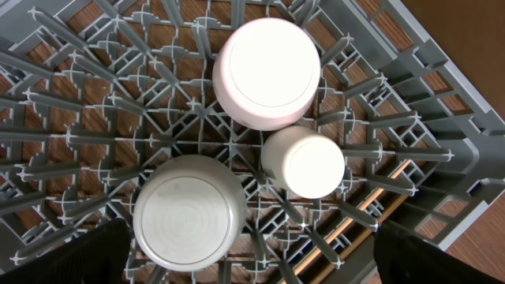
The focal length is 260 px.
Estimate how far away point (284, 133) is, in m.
0.27
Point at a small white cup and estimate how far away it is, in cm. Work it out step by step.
Location: (302, 157)
Edges: (290, 189), (316, 133)
Apparent size = √((316 - 290)² + (189 - 133)²) = 62 px
True size ≈ 5.5 cm
Depth = focal length · true size / apparent size = 260 · 5.5 / 62 = 23.1 cm
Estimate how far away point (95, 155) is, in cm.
31.9
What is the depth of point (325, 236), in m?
0.32
